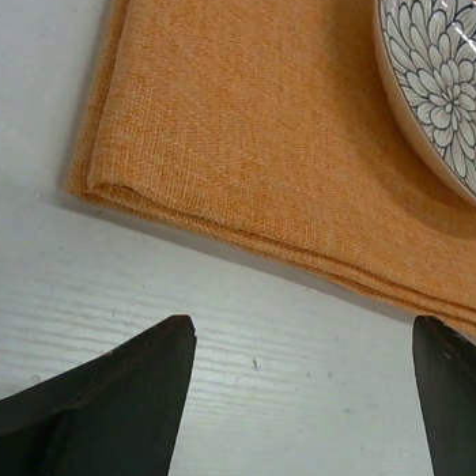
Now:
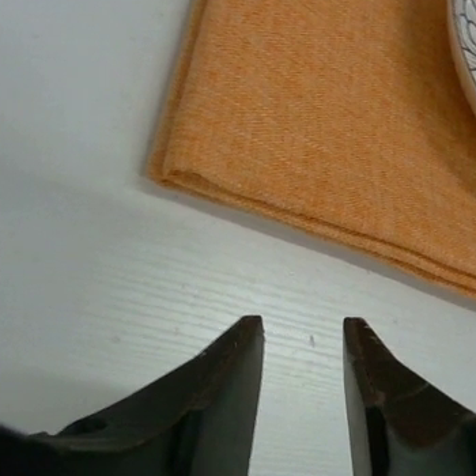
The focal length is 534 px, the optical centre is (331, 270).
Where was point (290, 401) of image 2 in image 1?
[236, 432]
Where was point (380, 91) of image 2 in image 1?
[310, 103]
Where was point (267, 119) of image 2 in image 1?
[200, 128]
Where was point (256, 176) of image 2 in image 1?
[193, 189]
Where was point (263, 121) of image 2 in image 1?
[197, 131]
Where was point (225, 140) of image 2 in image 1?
[157, 150]
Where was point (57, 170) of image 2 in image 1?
out of view
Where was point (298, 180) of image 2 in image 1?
[237, 194]
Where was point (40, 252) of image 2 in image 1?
out of view
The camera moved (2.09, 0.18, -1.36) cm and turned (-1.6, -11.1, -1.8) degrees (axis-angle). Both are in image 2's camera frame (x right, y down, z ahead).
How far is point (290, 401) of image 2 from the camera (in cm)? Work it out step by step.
Same point in image 1: (236, 432)
Lens distortion: small
Corrected for the turn = (236, 432) rotated by (1.6, 11.1, 1.8) degrees = (336, 412)
Shift in x = 336 - 290 = 46 px
Pixels from centre = 336 - 331 = 5 px
Depth = (focal length · move right - pixels from centre · move ahead) / shift = (534 · 2.09 - 5 · (-1.36)) / 46 = (1116.06 - (-6.8)) / 46 = 1122.86 / 46 = 24.4 cm
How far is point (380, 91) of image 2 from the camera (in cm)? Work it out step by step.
Same point in image 1: (310, 103)
Lens distortion: small
Corrected for the turn = (310, 103) rotated by (1.6, 11.1, 1.8) degrees = (420, 85)
Shift in x = 420 - 380 = 40 px
Pixels from centre = 420 - 331 = 89 px
Depth = (focal length · move right - pixels from centre · move ahead) / shift = (534 · 2.09 - 89 · (-1.36)) / 40 = (1116.06 - (-121.04)) / 40 = 1237.1 / 40 = 30.9 cm
